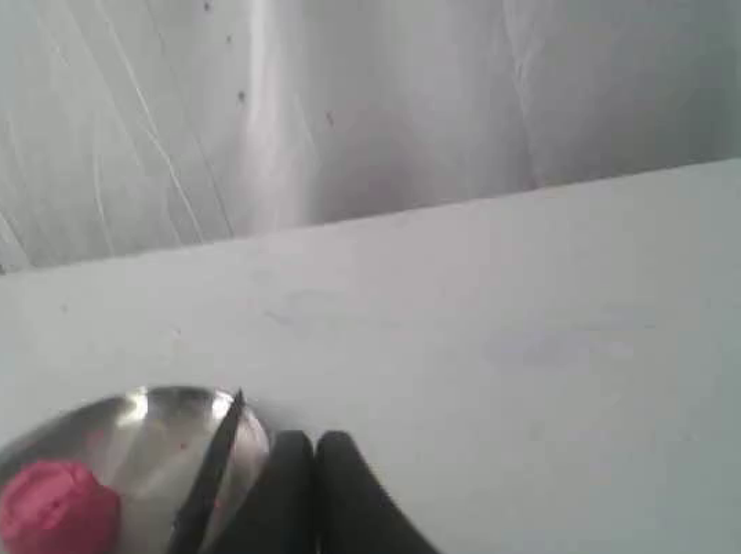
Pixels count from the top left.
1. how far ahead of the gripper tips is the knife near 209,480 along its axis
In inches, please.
Around 11.4 in.
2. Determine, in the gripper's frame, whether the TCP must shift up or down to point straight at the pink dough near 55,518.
Down.
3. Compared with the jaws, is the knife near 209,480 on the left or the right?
Left.
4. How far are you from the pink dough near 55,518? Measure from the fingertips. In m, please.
Around 0.354 m.
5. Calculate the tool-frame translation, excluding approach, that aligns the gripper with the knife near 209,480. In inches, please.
2.3 in left / 7.8 in down.
